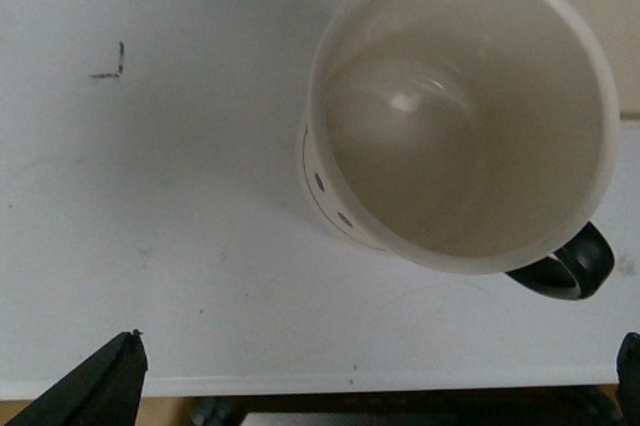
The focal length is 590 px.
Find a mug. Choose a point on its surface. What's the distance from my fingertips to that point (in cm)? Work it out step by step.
Where the fingertips would meet: at (367, 327), depth ≈ 10.2 cm
Mug: at (461, 121), depth ≈ 25.5 cm
Forward = object depth − fingertip depth = 25.5 − 10.2 = 15.3 cm
Right of the fingertips ≈ 5.4 cm
Down from the fingertips ≈ -5.7 cm
Total distance = √(forward² + right² + down²) = √(15.3² + 5.4² + (-5.7)²) = 17.2 cm
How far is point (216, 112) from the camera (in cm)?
24.4
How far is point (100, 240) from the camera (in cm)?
23.2
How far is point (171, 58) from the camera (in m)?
0.243
